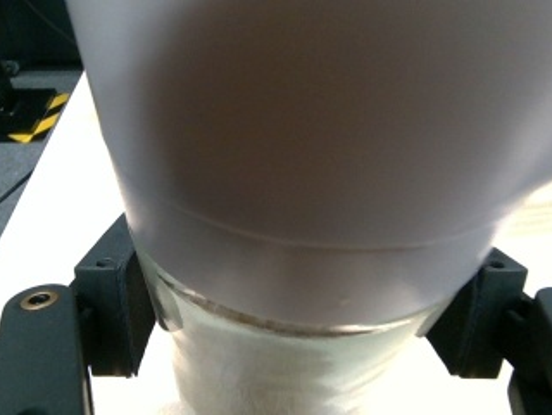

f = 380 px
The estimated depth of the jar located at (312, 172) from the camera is 4.2 cm.
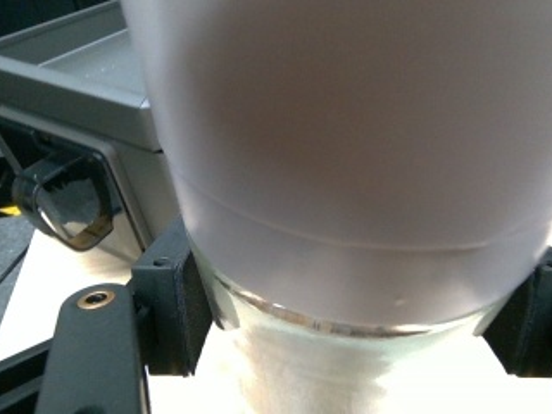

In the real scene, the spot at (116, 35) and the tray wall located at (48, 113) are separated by 16.0 cm, point to point.
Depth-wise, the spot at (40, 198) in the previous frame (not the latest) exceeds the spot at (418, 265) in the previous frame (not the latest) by 17.0 cm.
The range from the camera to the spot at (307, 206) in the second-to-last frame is 4.5 cm.
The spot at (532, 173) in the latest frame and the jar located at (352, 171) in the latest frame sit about 2.1 cm from each other.
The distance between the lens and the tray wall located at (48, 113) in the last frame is 16.9 cm.
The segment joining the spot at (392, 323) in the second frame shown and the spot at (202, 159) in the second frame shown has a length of 3.9 cm.
